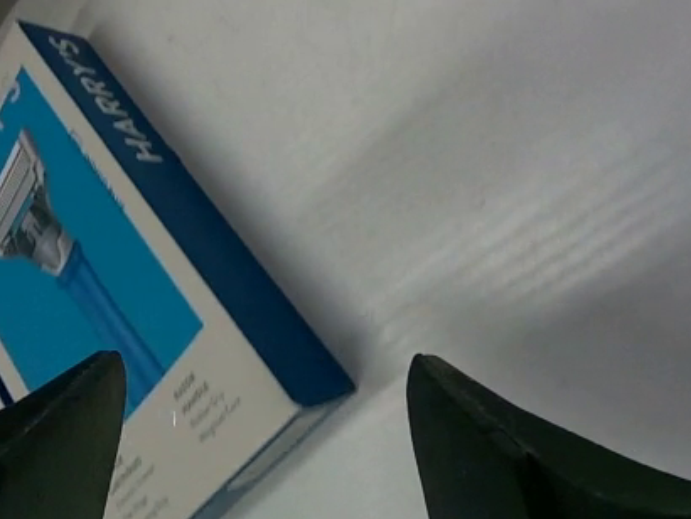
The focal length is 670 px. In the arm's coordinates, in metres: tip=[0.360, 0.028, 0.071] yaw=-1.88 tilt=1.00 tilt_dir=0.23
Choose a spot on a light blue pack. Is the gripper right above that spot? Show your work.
Light blue pack: pixel (76, 238)
Where the gripper would land: (396, 325)
Gap right in the picture ≈ -0.109 m
Gap up in the picture ≈ 0.026 m
Picture right, in the arm's axes = (cos(yaw), sin(yaw)) = (cos(-1.88), sin(-1.88)) = (-0.304, -0.953)
Picture up, in the arm's axes = (-sin(yaw), cos(yaw)) = (0.953, -0.304)
Move = gap right · picture right + gap up · picture up = -0.109 · (-0.304, -0.953) + 0.026 · (0.953, -0.304) = (0.058, 0.096) m
Target = tip + move = (0.360, 0.028) + (0.058, 0.096) = (0.418, 0.124) m
Length of the move = √(0.058² + 0.096²) = 0.112 m
Lined up (within 0.02 m)? 0.112 ≥ 0.02, so no
